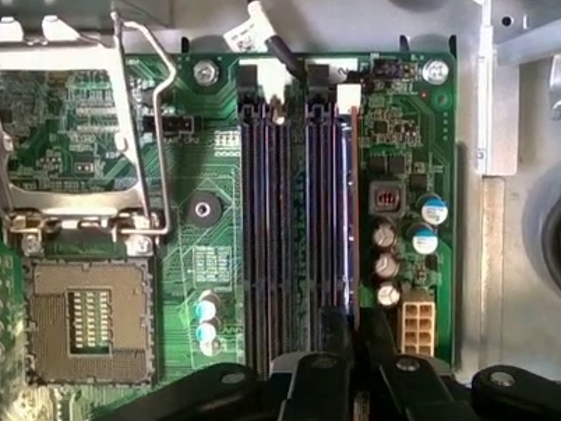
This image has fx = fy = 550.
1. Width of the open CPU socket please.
The open CPU socket is roughly 4.0 centimetres across.
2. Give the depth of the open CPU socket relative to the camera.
The distance from the camera to the open CPU socket comes out to 18.0 centimetres.
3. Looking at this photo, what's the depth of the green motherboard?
As far as I can tell, the green motherboard is 17.7 centimetres from the camera.
